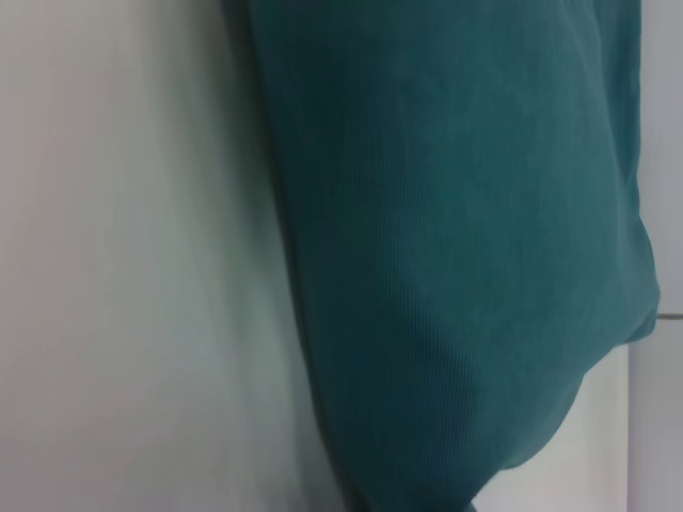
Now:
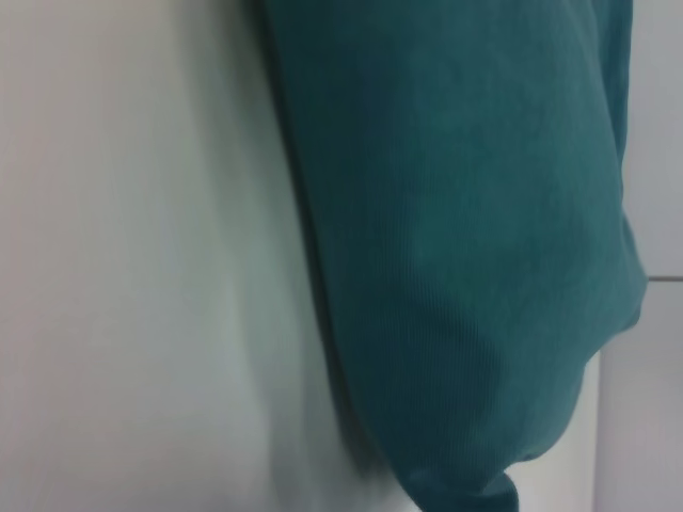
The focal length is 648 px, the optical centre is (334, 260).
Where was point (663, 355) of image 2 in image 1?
out of view
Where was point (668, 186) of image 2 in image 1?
out of view
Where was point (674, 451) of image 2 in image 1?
out of view
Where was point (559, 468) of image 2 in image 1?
out of view
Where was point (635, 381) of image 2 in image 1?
[661, 427]
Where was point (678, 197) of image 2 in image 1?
out of view
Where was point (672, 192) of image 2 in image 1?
out of view
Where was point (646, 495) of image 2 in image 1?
out of view
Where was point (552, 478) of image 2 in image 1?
out of view
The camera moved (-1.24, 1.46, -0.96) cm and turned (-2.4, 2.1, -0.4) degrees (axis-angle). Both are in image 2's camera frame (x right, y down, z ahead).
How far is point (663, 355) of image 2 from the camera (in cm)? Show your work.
Same point in image 1: out of view, so can't triangulate
Depth: about 65.1 cm
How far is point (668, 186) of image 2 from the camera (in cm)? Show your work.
Same point in image 1: out of view, so can't triangulate
Depth: about 67.5 cm
